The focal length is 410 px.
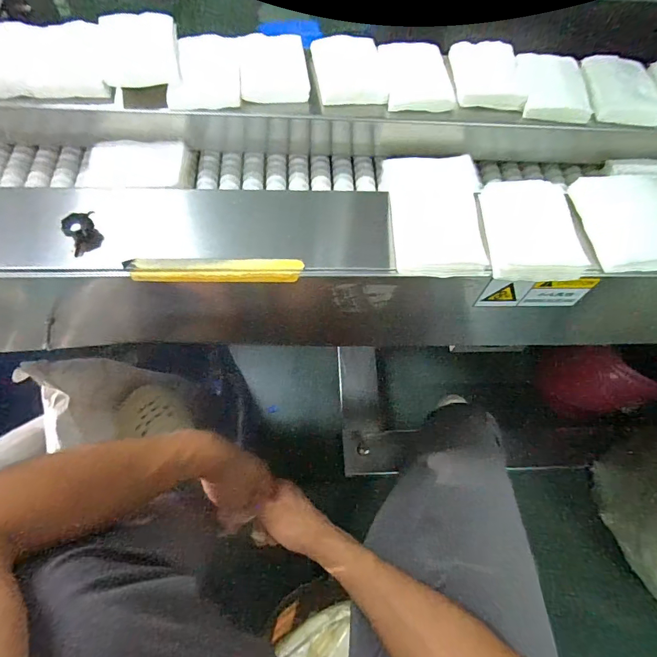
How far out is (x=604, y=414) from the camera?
39.02 inches

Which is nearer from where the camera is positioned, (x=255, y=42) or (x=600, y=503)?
(x=255, y=42)

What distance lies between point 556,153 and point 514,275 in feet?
0.92

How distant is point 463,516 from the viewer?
1.683 feet

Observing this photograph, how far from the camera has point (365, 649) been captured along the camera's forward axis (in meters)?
0.44

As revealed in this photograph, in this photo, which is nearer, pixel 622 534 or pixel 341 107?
pixel 341 107

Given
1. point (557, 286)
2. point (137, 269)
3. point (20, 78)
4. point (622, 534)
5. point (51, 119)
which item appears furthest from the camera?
point (622, 534)

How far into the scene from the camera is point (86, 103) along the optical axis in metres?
0.44

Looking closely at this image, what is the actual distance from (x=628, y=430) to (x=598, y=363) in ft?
0.53

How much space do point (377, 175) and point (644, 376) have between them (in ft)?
2.52

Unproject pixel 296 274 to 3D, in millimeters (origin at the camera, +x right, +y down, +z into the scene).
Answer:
(-28, -47, 358)

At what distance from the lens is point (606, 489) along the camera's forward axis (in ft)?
3.26

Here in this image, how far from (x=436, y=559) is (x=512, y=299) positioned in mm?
323

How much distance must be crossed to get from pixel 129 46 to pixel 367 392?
2.965 feet

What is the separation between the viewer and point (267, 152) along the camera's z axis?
515 millimetres

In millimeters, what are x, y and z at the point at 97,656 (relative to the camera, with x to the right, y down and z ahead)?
(-138, 196, 247)

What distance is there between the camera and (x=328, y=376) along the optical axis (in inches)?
45.73

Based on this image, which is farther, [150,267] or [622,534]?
[622,534]

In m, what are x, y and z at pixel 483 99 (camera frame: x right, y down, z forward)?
(0.173, -0.255, 0.460)

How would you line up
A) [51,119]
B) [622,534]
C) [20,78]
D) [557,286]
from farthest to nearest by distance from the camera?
1. [622,534]
2. [51,119]
3. [20,78]
4. [557,286]

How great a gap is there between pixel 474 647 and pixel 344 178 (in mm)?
506

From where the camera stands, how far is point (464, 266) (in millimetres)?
349

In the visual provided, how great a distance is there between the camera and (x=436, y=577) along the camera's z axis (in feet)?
1.60
